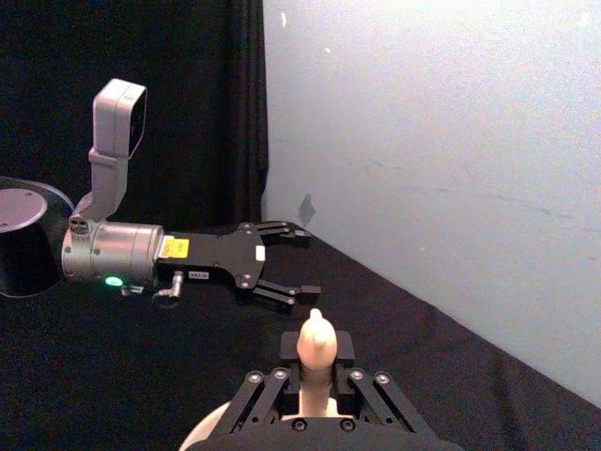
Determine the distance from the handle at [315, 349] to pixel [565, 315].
roughly 37.1 cm

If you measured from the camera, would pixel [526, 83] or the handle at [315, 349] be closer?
the handle at [315, 349]

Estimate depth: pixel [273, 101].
roughly 89.7 cm

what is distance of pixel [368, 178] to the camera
roughly 63.2 cm

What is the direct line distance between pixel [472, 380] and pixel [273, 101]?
roughly 73.1 cm

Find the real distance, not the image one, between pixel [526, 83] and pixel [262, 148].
roughly 65.5 cm

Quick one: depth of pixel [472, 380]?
roughly 38.8 cm

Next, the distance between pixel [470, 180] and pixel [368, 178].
roughly 19.7 cm

